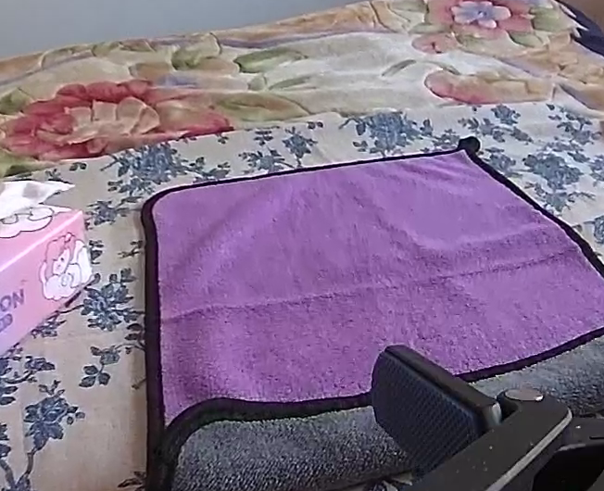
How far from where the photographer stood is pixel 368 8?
106.3 cm

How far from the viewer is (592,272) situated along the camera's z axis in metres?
0.42

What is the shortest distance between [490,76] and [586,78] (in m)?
0.14

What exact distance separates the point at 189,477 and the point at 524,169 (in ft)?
1.38

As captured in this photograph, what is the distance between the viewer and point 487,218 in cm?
48.7

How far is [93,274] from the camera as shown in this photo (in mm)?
439

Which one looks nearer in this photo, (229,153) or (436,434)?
(436,434)

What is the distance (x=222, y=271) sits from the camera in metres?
0.43

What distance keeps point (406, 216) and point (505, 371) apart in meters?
0.18

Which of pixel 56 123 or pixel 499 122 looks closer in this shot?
pixel 499 122

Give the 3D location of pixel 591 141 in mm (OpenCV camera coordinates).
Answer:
(286, -94, 626)

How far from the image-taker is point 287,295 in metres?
0.41

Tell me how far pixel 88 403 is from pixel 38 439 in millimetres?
34

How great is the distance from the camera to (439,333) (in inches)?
14.63

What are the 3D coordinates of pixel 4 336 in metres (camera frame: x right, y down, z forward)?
(-0.162, 0.053, 0.354)

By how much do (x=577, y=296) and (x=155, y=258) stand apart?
272mm

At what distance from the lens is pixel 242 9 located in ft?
5.70

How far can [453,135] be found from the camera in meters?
0.65

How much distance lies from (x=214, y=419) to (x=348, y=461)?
59mm

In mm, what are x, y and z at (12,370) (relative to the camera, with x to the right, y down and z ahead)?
(-156, 71, 352)

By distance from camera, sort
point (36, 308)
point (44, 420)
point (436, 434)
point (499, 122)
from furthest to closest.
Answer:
1. point (499, 122)
2. point (36, 308)
3. point (44, 420)
4. point (436, 434)

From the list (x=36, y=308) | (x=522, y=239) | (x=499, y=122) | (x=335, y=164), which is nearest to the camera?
(x=36, y=308)

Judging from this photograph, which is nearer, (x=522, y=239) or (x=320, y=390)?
(x=320, y=390)
